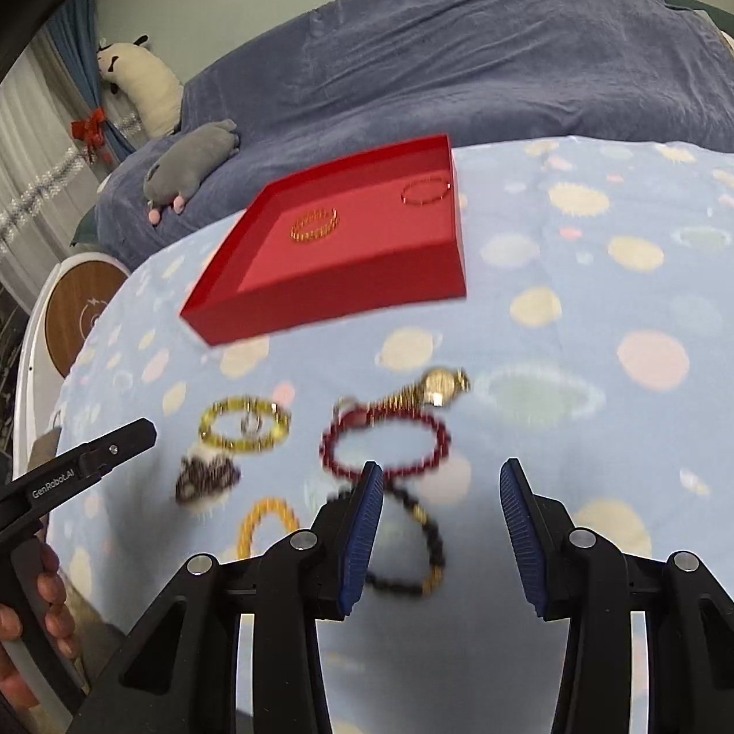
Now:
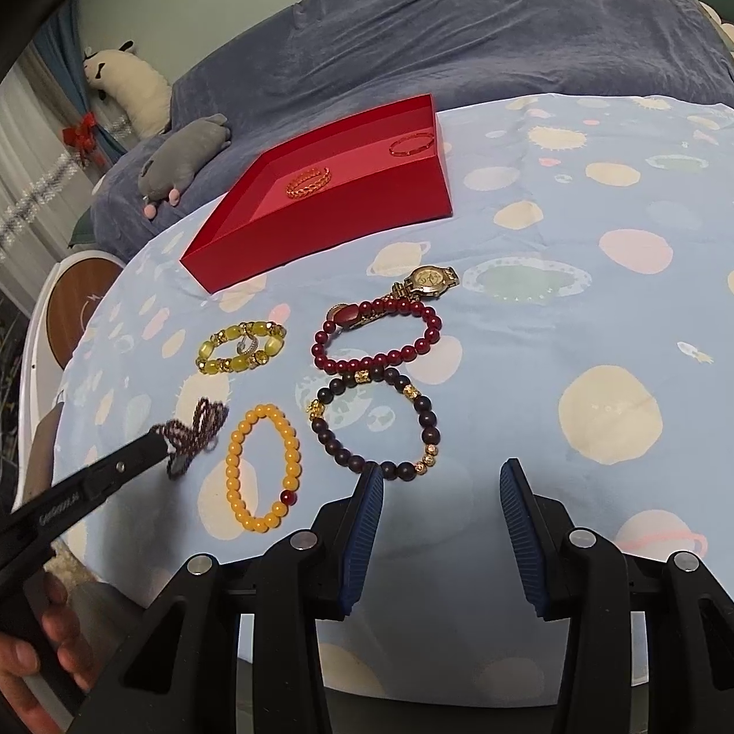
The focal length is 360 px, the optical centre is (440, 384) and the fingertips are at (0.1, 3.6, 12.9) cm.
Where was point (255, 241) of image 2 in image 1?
[256, 305]
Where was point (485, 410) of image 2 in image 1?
[490, 539]
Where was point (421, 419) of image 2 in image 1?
[429, 544]
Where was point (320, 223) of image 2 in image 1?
[327, 293]
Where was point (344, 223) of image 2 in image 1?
[352, 296]
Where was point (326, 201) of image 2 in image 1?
[333, 274]
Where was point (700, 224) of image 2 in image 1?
[721, 324]
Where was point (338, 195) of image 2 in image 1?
[346, 269]
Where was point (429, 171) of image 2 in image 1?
[443, 253]
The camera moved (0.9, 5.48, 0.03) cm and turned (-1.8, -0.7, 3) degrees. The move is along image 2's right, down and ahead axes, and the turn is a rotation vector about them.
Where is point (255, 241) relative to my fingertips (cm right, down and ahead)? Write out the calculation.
Same point in image 1: (256, 305)
Lens distortion: too large to triangulate
Estimated depth ≈ 24.3 cm
Right of the camera ≈ -14.8 cm
Down from the camera ≈ -11.4 cm
Offset = (right, down, depth) - fingertips = (-14.8, -11.4, 24.3) - (0.1, 3.6, 12.9) = (-14.9, -15.0, 11.4) cm
Is that point where the fingertips would close? no
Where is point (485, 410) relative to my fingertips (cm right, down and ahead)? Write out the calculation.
Same point in image 1: (490, 539)
Lens distortion: too large to triangulate
Estimated depth ≈ 15.8 cm
Right of the camera = (x - centre x) × depth / focal length = (485 - 440) × 15.8 / 360 = 2.0 cm
Down from the camera = (y - centre y) × depth / focal length = (410 - 384) × 15.8 / 360 = 1.1 cm
Offset = (right, down, depth) - fingertips = (2.0, 1.1, 15.8) - (0.1, 3.6, 12.9) = (1.9, -2.5, 2.9) cm
Is that point where the fingertips would close? no
